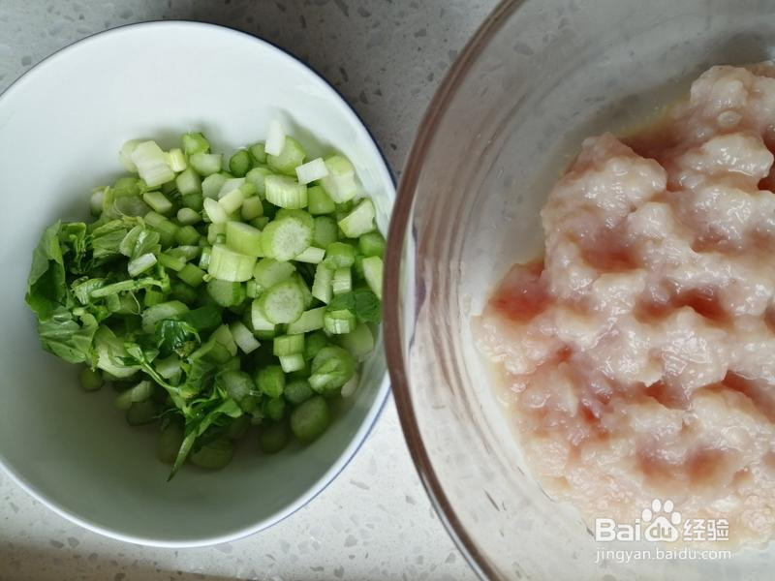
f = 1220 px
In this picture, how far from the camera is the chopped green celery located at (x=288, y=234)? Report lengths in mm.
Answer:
335 mm
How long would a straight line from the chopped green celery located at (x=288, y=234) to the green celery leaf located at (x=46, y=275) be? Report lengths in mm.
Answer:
68 mm
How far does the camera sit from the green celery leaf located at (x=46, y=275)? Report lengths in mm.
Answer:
339 mm
